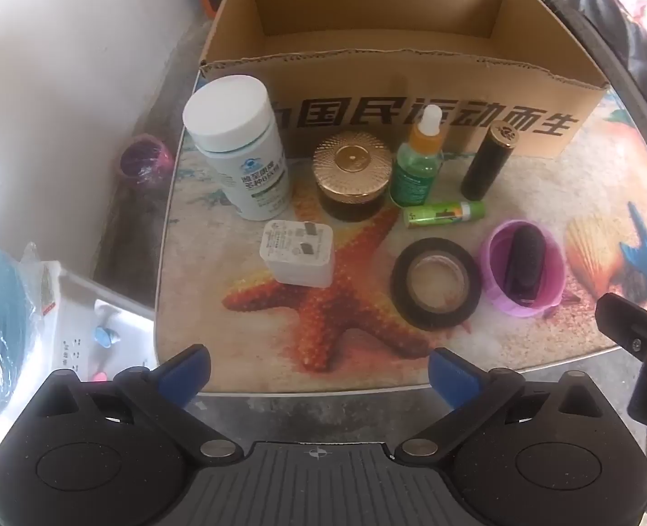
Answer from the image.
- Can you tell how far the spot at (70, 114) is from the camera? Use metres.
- About 0.632 m from the camera.
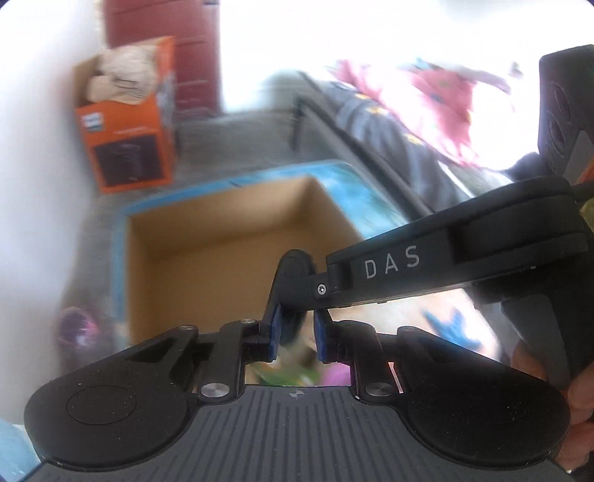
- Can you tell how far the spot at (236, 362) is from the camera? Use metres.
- About 0.074 m from the camera.
